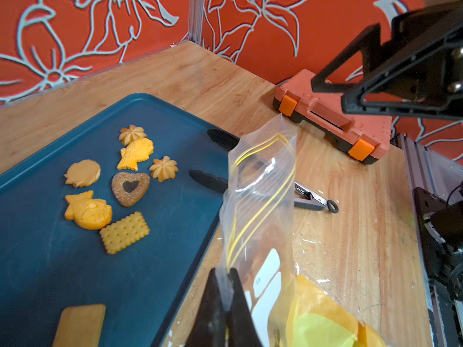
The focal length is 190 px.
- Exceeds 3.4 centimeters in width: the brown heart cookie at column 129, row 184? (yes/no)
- yes
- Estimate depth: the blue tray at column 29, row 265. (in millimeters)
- About 203 millimeters from the camera.
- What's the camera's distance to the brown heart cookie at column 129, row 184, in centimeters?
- It's roughly 27.0 centimeters from the lens.
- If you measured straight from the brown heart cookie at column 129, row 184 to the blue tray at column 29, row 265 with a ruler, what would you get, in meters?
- About 0.123 meters, straight-line.
